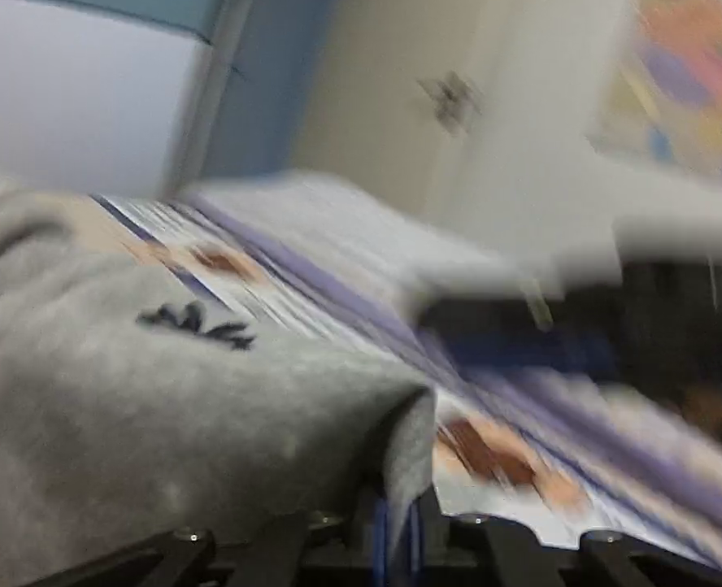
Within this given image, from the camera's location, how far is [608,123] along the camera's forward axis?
5.789 feet

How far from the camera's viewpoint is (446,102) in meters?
2.117

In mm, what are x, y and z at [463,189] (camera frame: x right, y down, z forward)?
(367, -376, 2150)

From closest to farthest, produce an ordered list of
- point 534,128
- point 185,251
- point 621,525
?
point 621,525 < point 185,251 < point 534,128

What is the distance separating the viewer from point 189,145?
1.760 metres

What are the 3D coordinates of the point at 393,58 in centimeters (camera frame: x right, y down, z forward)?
(12.4, -95.6, 233.4)

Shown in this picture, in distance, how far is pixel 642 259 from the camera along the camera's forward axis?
5.72 inches

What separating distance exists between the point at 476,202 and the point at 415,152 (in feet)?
1.017

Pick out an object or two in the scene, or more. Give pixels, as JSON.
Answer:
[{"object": "grey garment", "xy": [75, 390]}]

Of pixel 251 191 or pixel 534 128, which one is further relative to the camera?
pixel 534 128

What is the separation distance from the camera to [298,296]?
89.5cm

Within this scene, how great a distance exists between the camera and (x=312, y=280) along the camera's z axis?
3.201 ft

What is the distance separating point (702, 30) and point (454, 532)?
194.1 centimetres

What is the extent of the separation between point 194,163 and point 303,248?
36.23 inches

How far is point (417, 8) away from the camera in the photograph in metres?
2.249

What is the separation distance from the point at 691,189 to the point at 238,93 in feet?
6.948

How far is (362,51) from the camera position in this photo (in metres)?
2.477

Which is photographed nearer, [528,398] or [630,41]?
[528,398]
